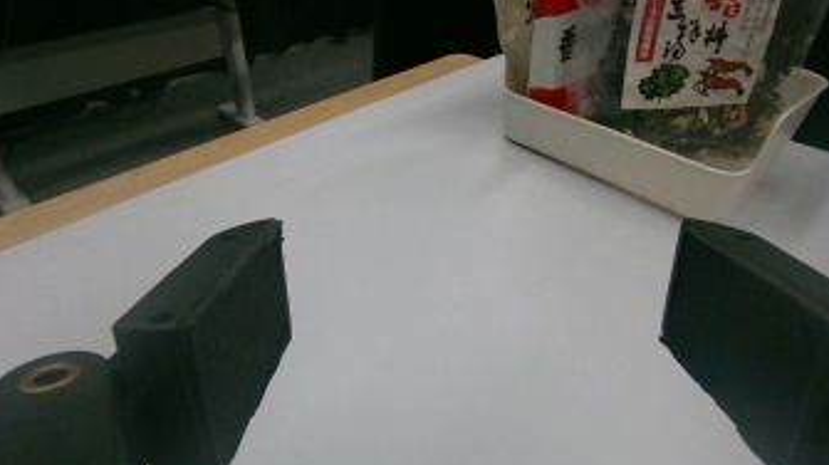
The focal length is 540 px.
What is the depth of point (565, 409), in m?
0.283
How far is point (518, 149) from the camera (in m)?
0.505
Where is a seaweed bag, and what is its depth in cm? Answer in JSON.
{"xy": [666, 55], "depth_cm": 40.8}
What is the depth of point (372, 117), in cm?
53.9
